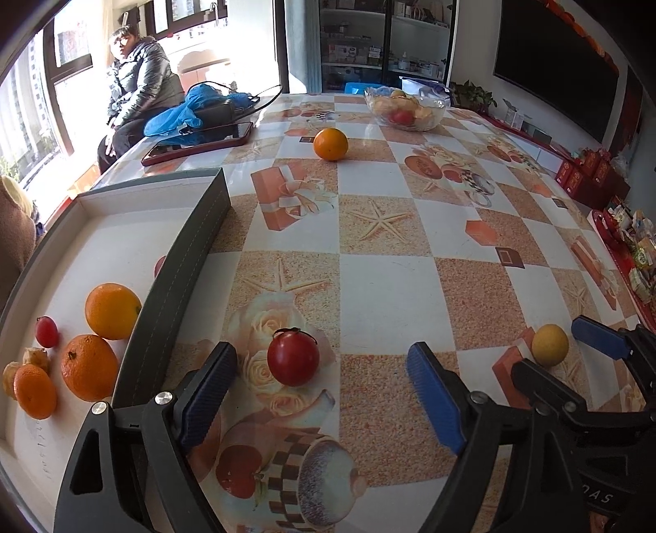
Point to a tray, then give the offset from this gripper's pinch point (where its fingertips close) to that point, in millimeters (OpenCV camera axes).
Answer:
(130, 235), offset (-166, -73, 39)

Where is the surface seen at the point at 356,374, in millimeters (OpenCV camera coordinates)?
(16, 45, 112)

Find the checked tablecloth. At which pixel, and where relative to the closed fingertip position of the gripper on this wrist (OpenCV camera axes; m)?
(390, 283), offset (0.040, -0.033, 0.013)

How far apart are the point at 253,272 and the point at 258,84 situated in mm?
1373

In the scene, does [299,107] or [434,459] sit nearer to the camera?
[434,459]

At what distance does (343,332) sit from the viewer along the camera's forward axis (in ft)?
0.411

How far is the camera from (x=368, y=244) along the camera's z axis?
16.2 cm

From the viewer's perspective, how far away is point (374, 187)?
203 millimetres

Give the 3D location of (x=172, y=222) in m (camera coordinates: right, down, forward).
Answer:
(-0.122, -0.047, 0.177)

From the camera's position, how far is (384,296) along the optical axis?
138 mm

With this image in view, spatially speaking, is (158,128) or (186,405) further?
(158,128)

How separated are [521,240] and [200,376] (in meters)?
0.249

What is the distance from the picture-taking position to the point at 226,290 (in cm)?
14.0

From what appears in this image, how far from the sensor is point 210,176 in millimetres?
167

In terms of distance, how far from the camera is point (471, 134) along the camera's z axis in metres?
0.332

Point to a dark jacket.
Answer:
(140,88)

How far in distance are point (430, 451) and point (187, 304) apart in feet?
0.495

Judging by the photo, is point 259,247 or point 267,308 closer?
point 267,308

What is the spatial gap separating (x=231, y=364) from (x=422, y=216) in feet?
0.544

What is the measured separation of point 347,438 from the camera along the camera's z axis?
0.094 meters
